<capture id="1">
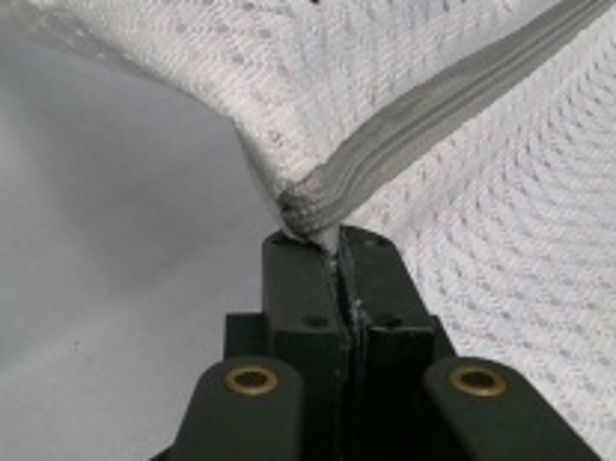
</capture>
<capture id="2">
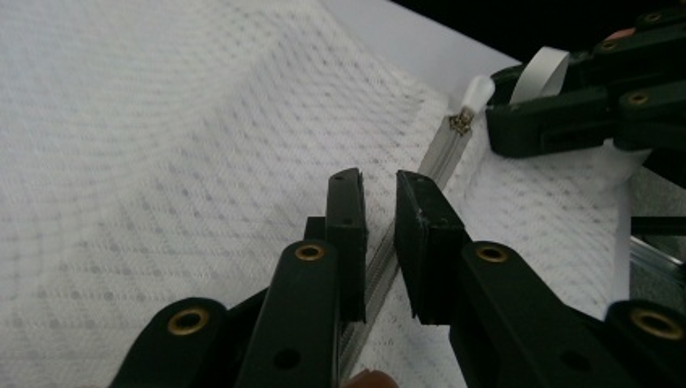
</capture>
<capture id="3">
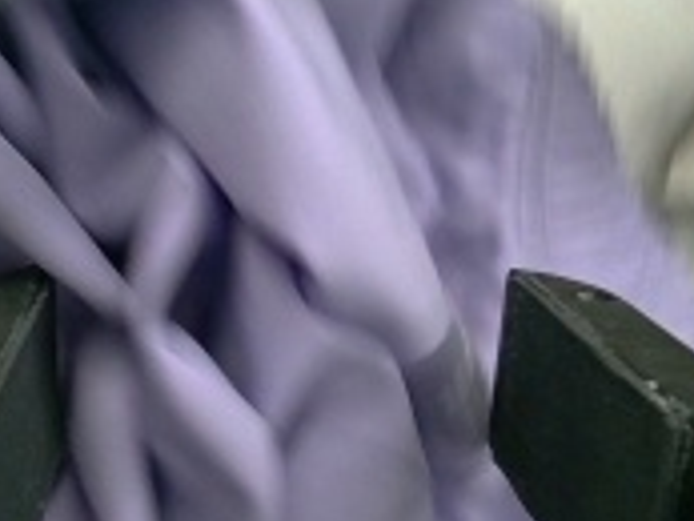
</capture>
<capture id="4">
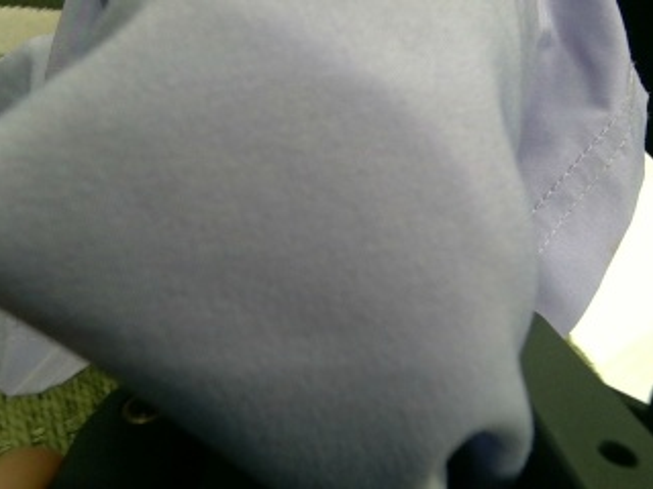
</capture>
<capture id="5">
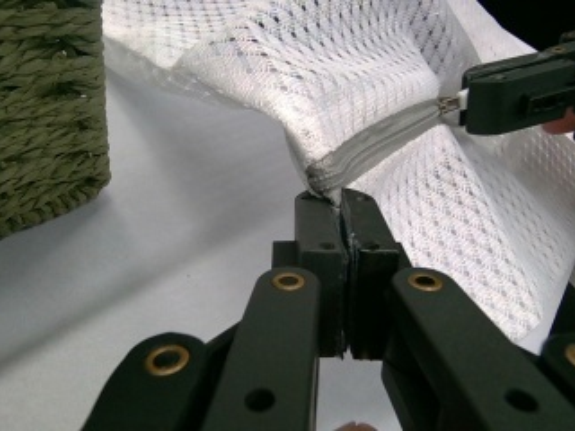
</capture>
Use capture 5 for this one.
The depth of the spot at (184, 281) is 13.0 centimetres.
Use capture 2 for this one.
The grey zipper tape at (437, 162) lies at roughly 12.6 centimetres from the camera.
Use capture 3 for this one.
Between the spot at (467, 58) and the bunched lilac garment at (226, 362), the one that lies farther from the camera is the spot at (467, 58).
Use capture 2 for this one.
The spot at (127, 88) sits 13.4 centimetres from the camera.
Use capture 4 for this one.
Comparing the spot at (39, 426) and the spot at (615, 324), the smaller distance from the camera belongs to the spot at (39, 426).
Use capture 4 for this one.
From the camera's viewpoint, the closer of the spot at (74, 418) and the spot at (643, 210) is the spot at (74, 418).
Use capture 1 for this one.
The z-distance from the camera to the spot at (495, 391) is 7.0 centimetres.
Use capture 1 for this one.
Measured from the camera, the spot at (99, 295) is 13.3 centimetres away.
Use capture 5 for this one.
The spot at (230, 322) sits 12.7 centimetres from the camera.
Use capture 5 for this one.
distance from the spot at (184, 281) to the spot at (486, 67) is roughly 14.7 centimetres
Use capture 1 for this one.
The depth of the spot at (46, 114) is 15.9 centimetres.
